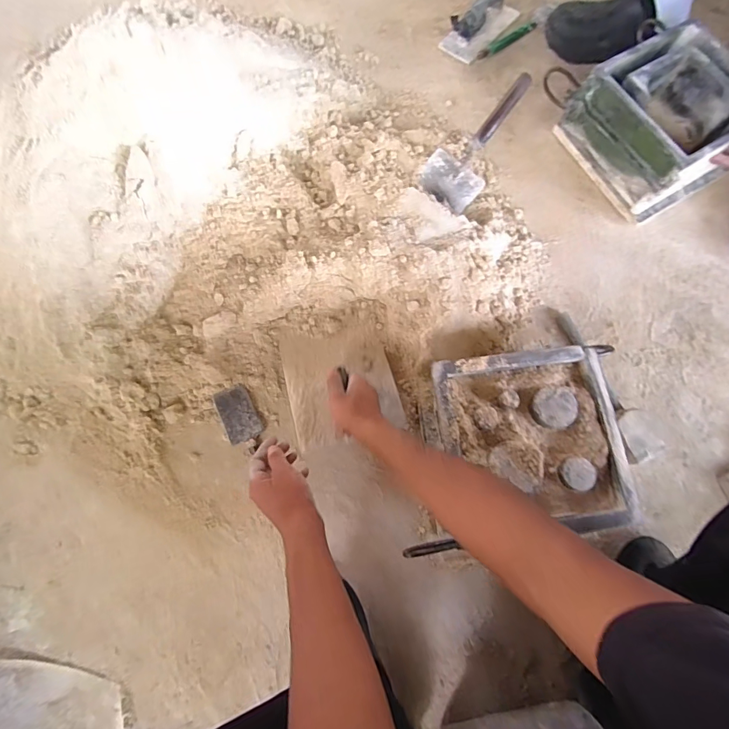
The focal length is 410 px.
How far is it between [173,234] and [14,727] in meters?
0.721

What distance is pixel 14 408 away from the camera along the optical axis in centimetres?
65.5

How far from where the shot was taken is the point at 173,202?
62.8cm

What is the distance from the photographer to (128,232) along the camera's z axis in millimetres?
595

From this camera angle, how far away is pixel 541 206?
761mm

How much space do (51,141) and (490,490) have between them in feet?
2.263

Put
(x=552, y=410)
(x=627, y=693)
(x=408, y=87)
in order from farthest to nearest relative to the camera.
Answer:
(x=408, y=87) → (x=552, y=410) → (x=627, y=693)

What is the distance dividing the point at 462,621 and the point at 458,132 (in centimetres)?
85.3

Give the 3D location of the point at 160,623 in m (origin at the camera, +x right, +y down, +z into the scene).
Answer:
(-0.297, 0.377, 0.596)

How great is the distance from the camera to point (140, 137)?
57.6cm

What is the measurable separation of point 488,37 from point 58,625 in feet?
4.167

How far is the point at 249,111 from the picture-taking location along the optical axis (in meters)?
0.665

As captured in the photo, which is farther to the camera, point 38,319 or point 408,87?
point 408,87

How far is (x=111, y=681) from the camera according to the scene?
574 mm

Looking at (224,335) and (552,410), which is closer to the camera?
(552,410)

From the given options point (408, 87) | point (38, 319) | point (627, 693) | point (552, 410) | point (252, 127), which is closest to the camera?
point (627, 693)

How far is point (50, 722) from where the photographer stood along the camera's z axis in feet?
1.853

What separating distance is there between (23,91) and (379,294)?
1.956 feet

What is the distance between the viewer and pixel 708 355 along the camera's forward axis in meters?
0.706

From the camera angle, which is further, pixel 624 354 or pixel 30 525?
pixel 624 354

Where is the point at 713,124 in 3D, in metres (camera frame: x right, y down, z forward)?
(0.574, -0.395, 0.675)

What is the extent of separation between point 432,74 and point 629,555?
37.66 inches

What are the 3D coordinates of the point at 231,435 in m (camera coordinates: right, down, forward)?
(-0.208, 0.112, 0.642)
